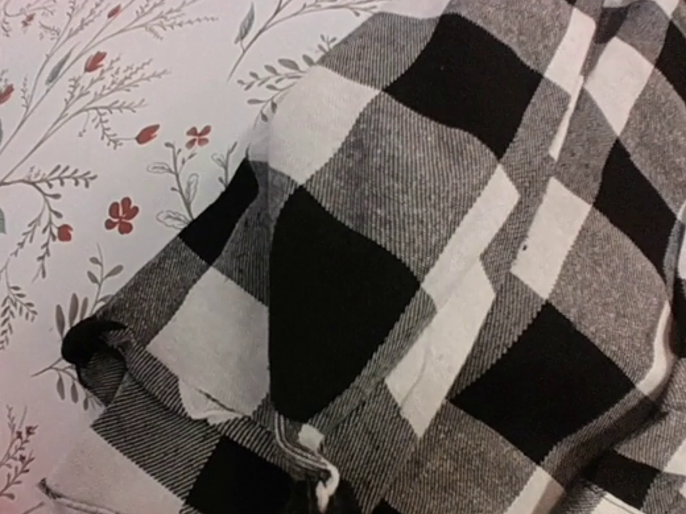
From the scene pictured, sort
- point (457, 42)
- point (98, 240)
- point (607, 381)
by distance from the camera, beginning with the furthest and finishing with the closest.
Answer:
point (98, 240) → point (457, 42) → point (607, 381)

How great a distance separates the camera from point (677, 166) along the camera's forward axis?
0.136 m

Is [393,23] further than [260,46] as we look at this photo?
No

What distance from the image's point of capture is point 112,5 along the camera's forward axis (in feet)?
0.716

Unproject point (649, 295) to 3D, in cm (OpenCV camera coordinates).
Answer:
(9.3, 1.1, 11.5)

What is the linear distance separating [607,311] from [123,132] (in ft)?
0.659

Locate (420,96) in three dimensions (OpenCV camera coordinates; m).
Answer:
(0.022, -0.045, 0.121)

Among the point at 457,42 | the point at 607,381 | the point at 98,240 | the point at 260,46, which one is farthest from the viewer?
the point at 260,46

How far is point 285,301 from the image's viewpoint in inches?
4.22

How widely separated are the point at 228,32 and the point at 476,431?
0.650 ft

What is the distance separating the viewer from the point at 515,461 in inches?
4.70

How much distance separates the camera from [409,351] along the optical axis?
10.4cm

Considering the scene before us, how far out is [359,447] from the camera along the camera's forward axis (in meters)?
0.100

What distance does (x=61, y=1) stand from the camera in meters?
0.233

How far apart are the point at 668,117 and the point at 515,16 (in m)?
0.071

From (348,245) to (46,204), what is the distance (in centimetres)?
15.6

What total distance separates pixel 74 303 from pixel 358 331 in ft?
0.410

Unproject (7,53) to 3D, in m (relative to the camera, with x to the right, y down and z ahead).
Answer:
(-0.227, -0.142, 0.226)

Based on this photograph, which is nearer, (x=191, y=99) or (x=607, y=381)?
(x=607, y=381)

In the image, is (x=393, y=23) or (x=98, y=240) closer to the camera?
(x=393, y=23)

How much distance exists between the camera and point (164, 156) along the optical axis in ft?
0.572

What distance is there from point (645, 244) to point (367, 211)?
9.3cm

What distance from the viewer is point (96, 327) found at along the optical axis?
131mm
